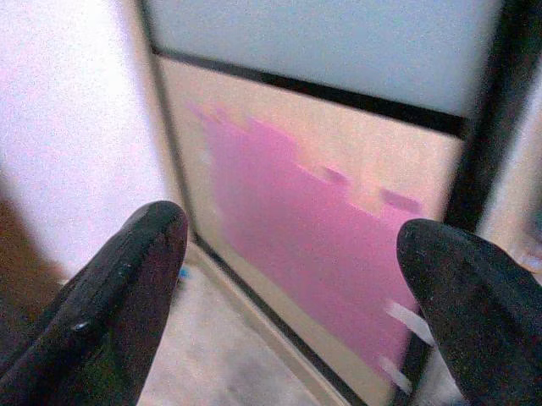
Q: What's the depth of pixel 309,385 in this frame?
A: 31.0 in
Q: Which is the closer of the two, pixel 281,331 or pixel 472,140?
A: Pixel 472,140
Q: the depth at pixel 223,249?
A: 35.8 in
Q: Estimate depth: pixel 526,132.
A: 11.1 in
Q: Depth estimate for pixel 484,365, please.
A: 2.6 in
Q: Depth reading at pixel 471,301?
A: 2.8 in
